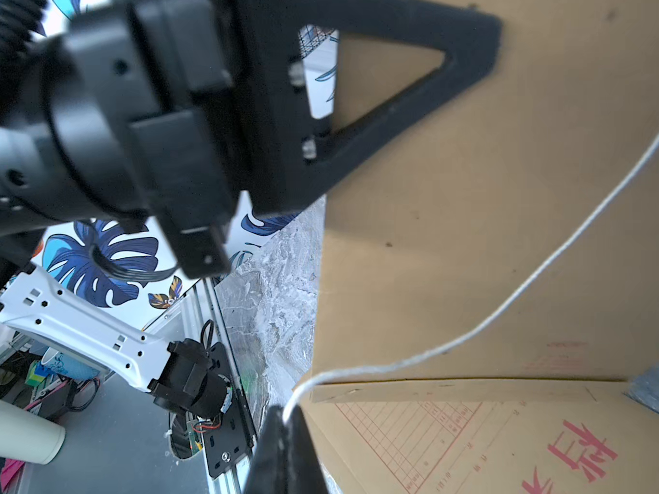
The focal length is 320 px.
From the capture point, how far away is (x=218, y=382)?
48.7 centimetres

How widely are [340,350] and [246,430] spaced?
350 millimetres

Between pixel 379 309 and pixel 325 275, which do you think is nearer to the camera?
pixel 325 275

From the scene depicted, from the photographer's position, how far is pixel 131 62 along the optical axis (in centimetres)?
5.9

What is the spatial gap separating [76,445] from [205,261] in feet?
2.607

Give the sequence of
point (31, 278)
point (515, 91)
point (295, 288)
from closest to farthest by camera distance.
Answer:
1. point (515, 91)
2. point (31, 278)
3. point (295, 288)

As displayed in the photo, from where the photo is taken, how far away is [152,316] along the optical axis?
72.2 centimetres

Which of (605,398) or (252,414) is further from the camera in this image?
(252,414)

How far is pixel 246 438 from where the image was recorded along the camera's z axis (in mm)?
466

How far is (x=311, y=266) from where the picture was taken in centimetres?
62.9

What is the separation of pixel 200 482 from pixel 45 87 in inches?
20.99

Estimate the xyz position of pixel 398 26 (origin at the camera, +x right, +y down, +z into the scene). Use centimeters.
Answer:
(1.9, -5.7, 9.2)

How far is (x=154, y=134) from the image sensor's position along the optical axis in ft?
0.217

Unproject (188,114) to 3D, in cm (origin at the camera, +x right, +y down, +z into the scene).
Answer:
(-3.1, -2.7, 6.6)

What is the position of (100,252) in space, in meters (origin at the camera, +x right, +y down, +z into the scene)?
(-0.452, 0.011, 0.583)

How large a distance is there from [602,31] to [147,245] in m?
0.713

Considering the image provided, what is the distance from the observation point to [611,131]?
0.139m

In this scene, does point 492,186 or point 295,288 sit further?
point 295,288

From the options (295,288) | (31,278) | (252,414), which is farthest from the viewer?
(295,288)

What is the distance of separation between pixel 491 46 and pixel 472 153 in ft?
0.129

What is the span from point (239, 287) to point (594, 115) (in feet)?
2.086

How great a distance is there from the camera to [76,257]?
58.0 cm

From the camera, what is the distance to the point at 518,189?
0.150 meters
